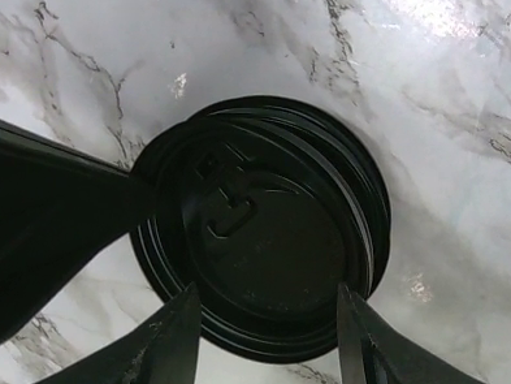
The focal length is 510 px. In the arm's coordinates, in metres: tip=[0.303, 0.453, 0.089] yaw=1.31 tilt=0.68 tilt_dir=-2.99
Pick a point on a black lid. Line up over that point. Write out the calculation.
Black lid: pixel (272, 215)
Where the gripper would land: (307, 256)
Gap right in the picture ≈ -0.013 m
Gap up in the picture ≈ 0.016 m
Picture right, in the arm's axes = (cos(yaw), sin(yaw)) = (cos(1.31), sin(1.31)) = (0.258, 0.966)
Picture up, in the arm's axes = (-sin(yaw), cos(yaw)) = (-0.966, 0.258)
Move = gap right · picture right + gap up · picture up = -0.013 · (0.258, 0.966) + 0.016 · (-0.966, 0.258) = (-0.019, -0.008) m
Target = tip + move = (0.303, 0.453) + (-0.019, -0.008) = (0.284, 0.445) m
Length of the move = √((-0.019)² + (-0.008)²) = 0.021 m
Lined up before the move (within 0.02 m)? 0.021 ≥ 0.02, so no
